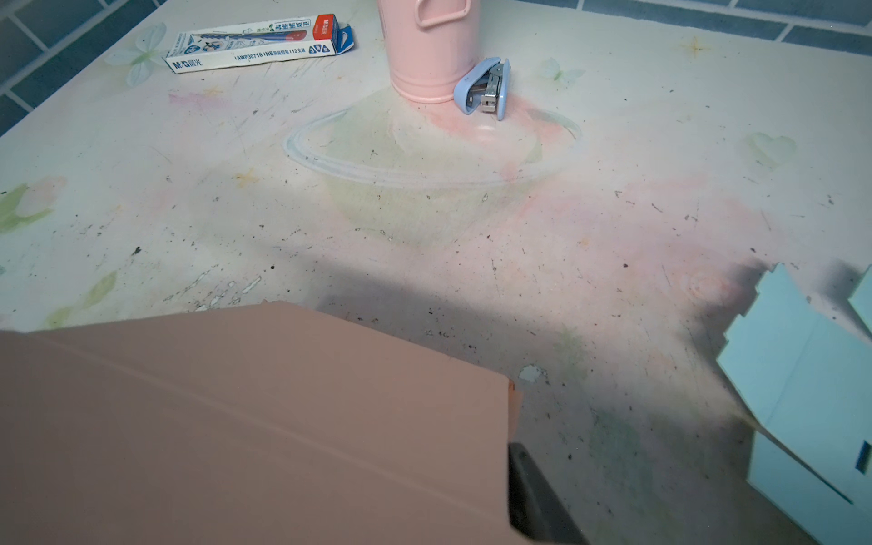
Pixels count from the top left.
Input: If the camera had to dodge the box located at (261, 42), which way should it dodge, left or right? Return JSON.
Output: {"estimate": "right"}
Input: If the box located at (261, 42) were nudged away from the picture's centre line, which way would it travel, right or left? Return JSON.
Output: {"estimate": "left"}
